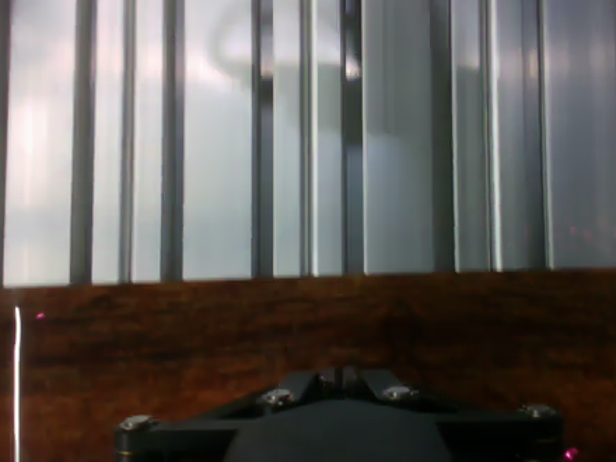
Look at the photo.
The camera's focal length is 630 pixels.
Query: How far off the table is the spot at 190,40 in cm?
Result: approximately 0.0 cm
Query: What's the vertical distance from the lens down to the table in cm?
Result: approximately 26.9 cm
